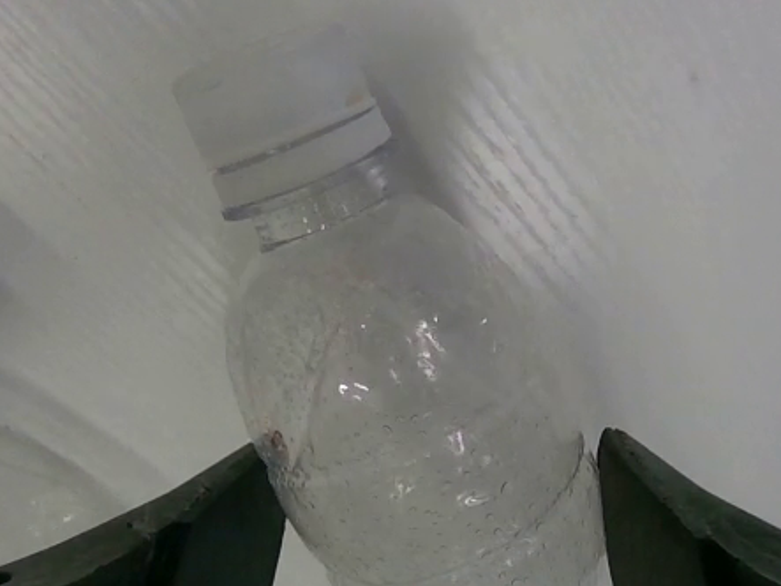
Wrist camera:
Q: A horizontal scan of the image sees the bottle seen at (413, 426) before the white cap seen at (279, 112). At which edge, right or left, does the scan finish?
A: Left
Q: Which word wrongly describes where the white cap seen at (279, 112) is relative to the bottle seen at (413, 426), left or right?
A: Right
